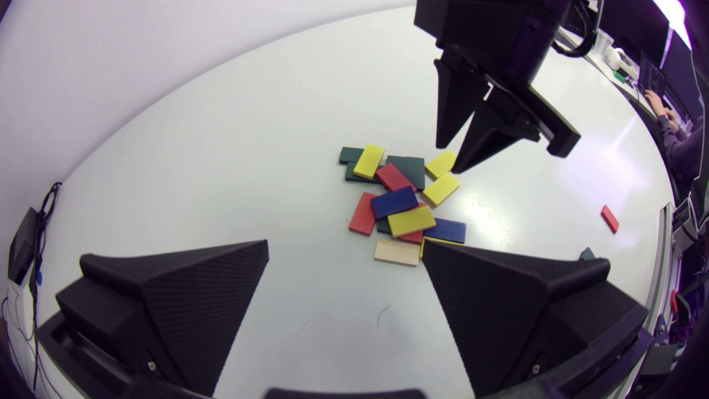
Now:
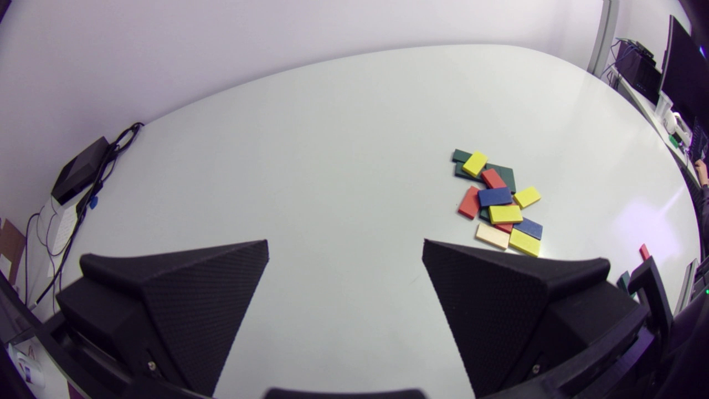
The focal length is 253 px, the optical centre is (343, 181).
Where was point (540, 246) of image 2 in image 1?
hidden
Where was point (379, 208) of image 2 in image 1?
hidden
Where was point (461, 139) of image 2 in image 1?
[351, 132]
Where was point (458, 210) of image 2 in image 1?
[349, 228]
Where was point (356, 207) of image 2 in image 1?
hidden
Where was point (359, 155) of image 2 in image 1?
[236, 180]
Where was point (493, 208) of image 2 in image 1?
[392, 218]
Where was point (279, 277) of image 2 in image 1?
hidden
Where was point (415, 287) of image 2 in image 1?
[308, 329]
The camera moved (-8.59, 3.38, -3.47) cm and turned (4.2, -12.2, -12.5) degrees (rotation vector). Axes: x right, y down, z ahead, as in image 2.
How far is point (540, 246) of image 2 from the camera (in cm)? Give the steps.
In image 1: hidden, so can't triangulate
Estimated depth ~ 21.6 cm
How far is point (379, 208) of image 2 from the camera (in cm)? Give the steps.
In image 1: hidden, so can't triangulate
Estimated depth ~ 27.9 cm
